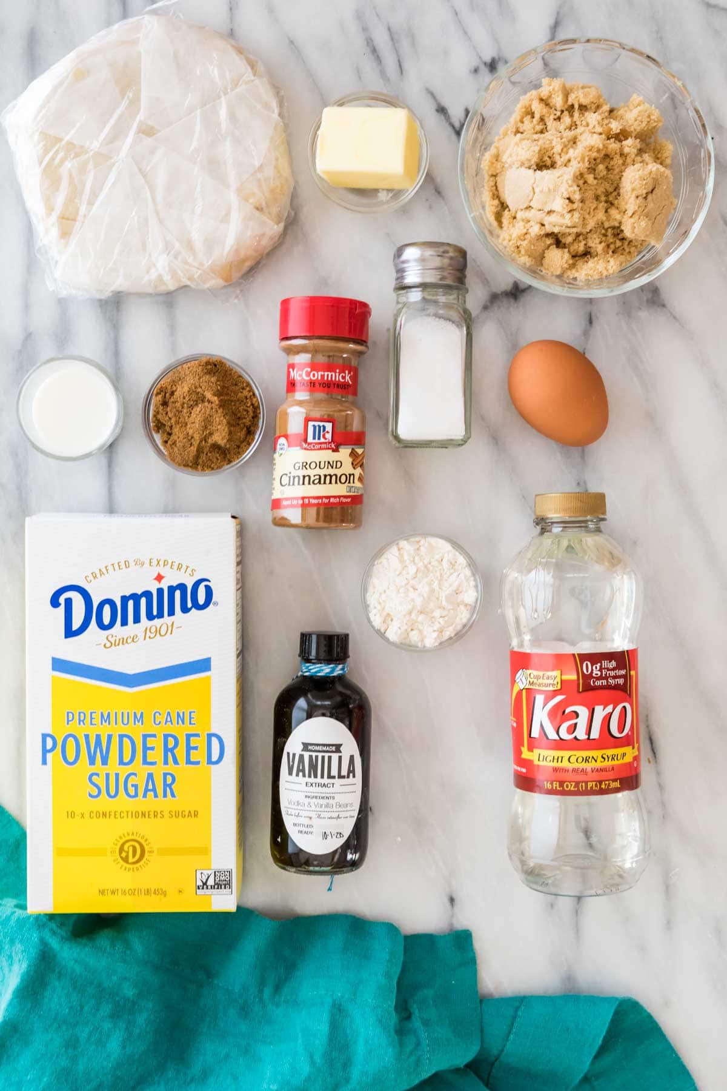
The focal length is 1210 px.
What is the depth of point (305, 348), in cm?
56.6
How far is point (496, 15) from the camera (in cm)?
59.5
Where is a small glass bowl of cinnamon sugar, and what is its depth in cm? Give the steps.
Pixel: (204, 414)
Edge pixels: (142, 407), (264, 421)
Size in pixels = √((264 − 142)² + (421 − 407)²) = 123 px
True size ≈ 5.8 cm
Distance from the camera = focal length × true size ÷ size in pixels = 1210 × 5.8 ÷ 123 = 57.1 cm
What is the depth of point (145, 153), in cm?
57.8
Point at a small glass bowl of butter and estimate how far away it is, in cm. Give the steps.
Pixel: (380, 158)
Edge pixels: (320, 114), (415, 192)
Size in pixels = √((415 − 320)² + (192 − 114)²) = 123 px
True size ≈ 5.7 cm
Distance from the camera = focal length × true size ÷ size in pixels = 1210 × 5.7 ÷ 123 = 56.1 cm
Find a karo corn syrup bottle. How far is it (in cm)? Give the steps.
Pixel: (574, 705)
Edge pixels: (567, 492), (580, 891)
Size in pixels = √((580 − 567)² + (891 − 492)²) = 399 px
True size ≈ 19.3 cm
Distance from the camera = focal length × true size ÷ size in pixels = 1210 × 19.3 ÷ 399 = 58.5 cm
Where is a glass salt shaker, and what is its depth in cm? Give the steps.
Pixel: (431, 347)
Edge pixels: (431, 242), (431, 445)
Size in pixels = 445 − 242 = 203 px
True size ≈ 9.5 cm
Distance from the camera = focal length × true size ÷ size in pixels = 1210 × 9.5 ÷ 203 = 56.6 cm
